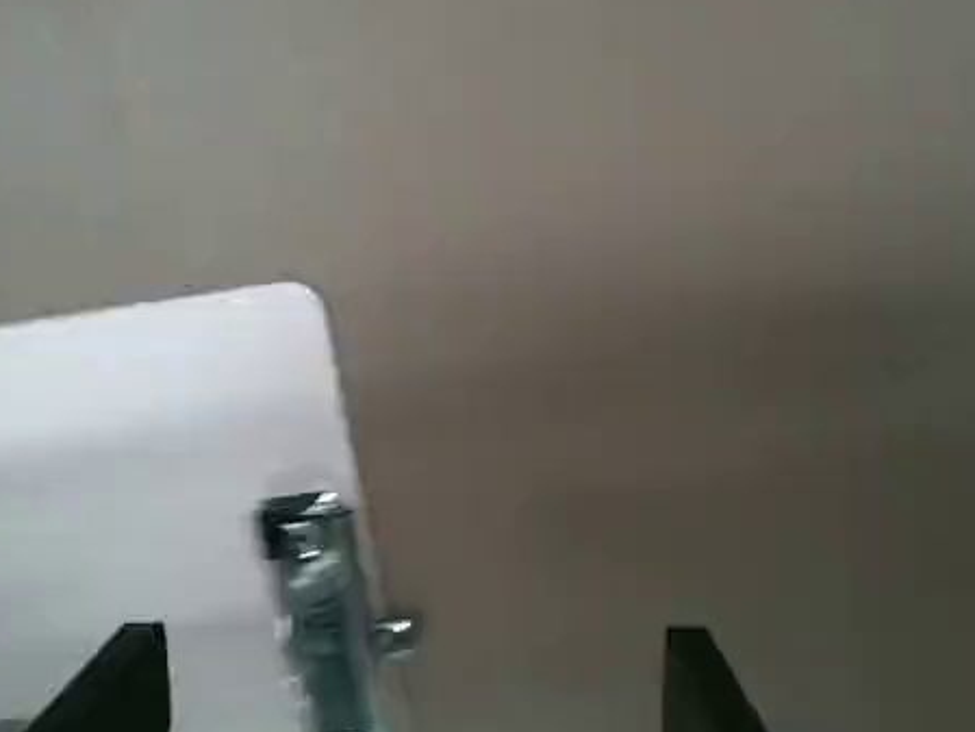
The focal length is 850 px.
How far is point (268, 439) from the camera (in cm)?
24.6
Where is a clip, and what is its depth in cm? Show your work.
Position in the image: (322, 641)
Edges: (283, 652), (417, 623)
Size in the image = sqrt((417 - 283)^2 + (652 - 623)^2) = 137 px
True size ≈ 4.2 cm
Depth = focal length * true size / size in the image = 850 * 4.2 / 137 = 26.1 cm
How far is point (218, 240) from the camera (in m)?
0.237
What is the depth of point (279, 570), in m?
0.253
